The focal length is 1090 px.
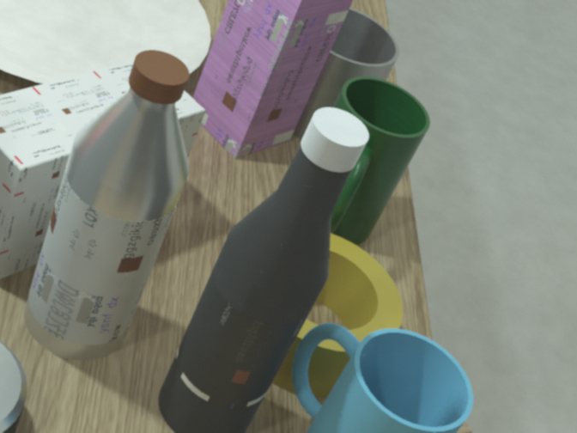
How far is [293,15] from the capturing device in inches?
31.51

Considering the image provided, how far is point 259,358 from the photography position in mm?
615

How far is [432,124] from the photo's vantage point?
2.669 meters

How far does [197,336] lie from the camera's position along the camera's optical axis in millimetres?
624

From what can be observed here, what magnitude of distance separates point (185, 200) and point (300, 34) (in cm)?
15.1

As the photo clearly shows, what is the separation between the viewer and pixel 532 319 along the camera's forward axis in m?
2.247

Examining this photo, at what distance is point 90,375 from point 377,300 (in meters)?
0.200

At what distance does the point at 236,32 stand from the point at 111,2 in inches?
7.50

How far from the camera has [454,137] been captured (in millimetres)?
2662

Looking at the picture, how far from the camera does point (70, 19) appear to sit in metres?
0.942

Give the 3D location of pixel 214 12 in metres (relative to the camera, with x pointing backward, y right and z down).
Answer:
(-1.042, -0.071, -0.194)

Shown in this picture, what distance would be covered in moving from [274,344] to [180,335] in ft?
0.432

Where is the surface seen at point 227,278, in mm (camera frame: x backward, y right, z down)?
(-591, -33, 34)

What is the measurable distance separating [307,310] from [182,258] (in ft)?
0.645

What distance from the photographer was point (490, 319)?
2.199m

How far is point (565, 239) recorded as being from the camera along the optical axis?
2505mm

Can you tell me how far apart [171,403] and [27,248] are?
0.141 m

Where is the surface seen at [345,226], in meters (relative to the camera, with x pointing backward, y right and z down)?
(-0.838, 0.044, 0.008)
